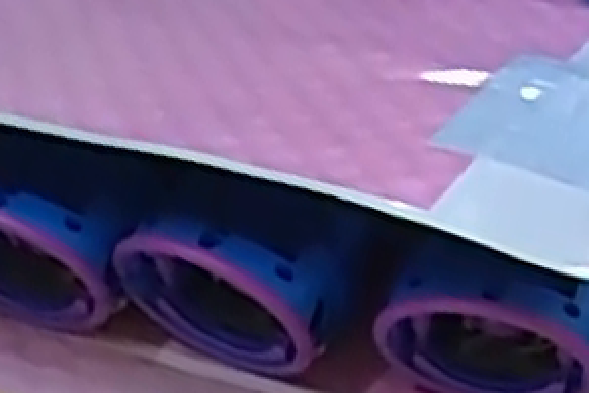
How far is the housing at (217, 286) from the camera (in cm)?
47.9
